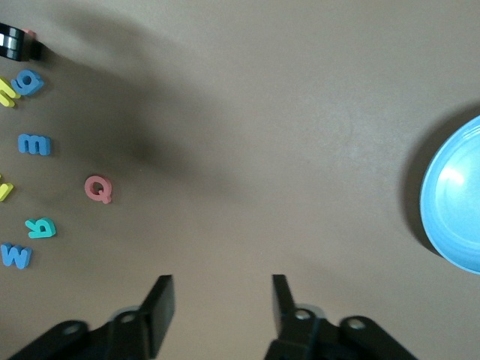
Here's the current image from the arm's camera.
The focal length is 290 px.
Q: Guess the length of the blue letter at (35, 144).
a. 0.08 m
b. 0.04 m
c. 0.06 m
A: b
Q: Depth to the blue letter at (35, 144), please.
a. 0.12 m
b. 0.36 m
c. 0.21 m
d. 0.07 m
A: b
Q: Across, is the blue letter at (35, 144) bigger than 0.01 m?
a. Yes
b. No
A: a
